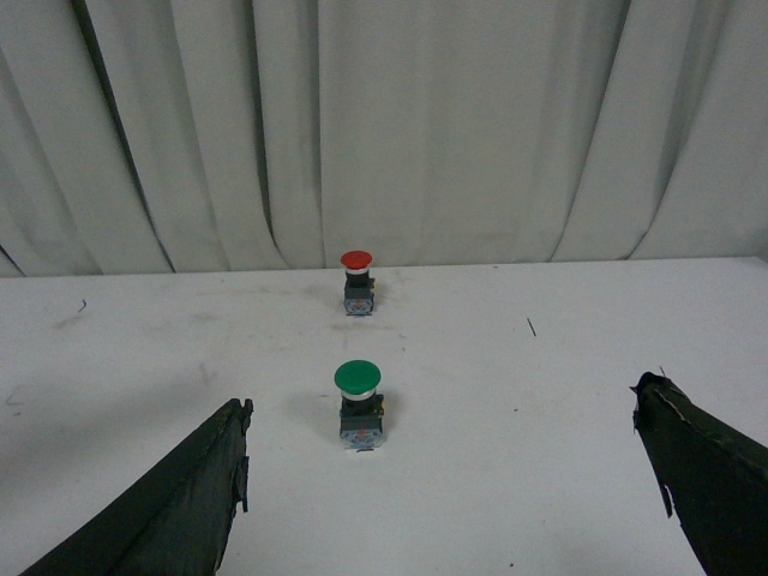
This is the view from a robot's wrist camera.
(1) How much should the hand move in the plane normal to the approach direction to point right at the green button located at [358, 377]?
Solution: left by 3.0 cm and down by 18.4 cm
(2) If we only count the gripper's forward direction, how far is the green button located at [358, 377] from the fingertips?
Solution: 22.7 cm
